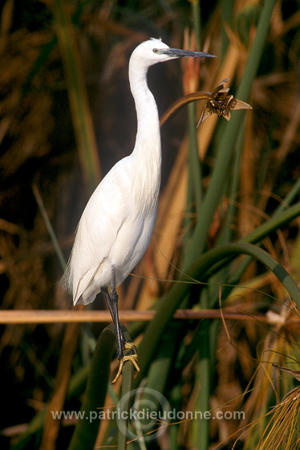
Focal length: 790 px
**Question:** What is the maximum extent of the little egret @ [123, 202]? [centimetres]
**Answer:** about 57.0 centimetres

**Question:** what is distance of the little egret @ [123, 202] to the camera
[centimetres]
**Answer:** about 132.1 centimetres

